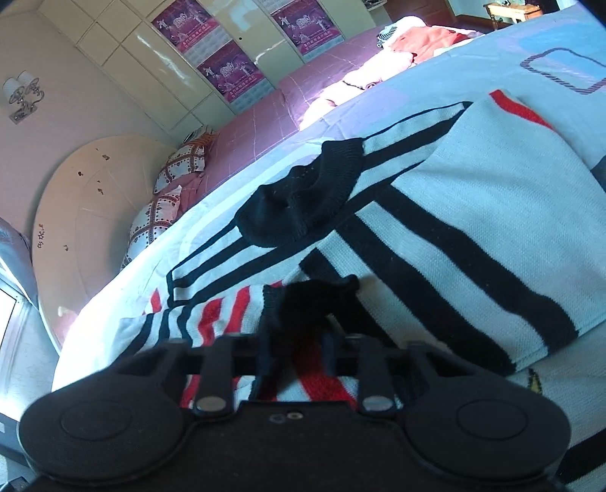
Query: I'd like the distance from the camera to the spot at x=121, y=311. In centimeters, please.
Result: approximately 41.8 cm
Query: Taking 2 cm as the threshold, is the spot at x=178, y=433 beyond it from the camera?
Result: yes
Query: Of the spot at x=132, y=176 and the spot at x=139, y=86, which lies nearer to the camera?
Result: the spot at x=132, y=176
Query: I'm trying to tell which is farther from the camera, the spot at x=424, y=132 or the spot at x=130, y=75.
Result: the spot at x=130, y=75
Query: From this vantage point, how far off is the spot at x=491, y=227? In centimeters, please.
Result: approximately 14.4 cm
